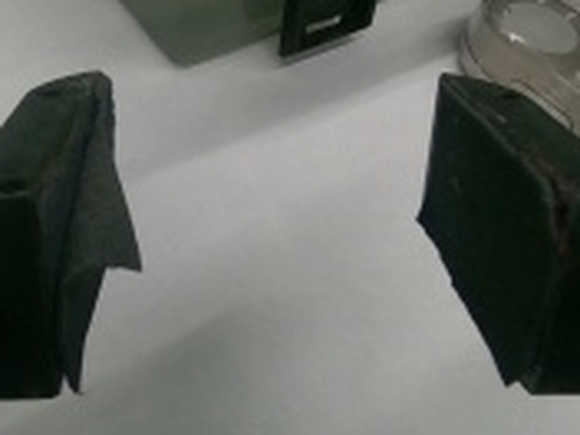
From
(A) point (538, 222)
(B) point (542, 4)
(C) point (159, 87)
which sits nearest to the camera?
(A) point (538, 222)

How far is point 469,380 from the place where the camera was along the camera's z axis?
0.135 m

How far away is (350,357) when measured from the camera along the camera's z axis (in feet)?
0.434

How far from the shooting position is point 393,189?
15.9 centimetres

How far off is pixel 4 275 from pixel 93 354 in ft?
0.165

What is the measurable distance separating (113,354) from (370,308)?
0.049m

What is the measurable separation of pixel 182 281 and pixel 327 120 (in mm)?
56

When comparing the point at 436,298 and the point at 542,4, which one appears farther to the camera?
the point at 542,4

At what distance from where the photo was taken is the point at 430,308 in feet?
0.468

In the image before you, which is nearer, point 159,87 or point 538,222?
point 538,222

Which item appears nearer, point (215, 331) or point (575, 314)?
point (575, 314)

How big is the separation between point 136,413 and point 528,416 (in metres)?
0.070

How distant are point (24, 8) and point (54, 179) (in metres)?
0.109

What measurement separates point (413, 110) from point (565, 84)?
3.4 cm

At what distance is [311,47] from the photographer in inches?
6.79

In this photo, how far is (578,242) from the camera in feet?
0.264

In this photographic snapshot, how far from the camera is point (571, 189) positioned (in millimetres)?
80

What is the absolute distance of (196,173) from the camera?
149 millimetres

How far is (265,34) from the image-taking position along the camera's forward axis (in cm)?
17.3

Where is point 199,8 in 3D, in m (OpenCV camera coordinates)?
(-0.020, -0.046, 0.153)

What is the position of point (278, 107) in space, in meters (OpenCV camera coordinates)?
(-0.003, -0.026, 0.166)

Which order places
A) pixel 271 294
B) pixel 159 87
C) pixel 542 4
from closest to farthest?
pixel 271 294, pixel 159 87, pixel 542 4

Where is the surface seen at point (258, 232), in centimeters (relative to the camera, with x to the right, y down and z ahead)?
(-0.7, 0.3, 14.4)
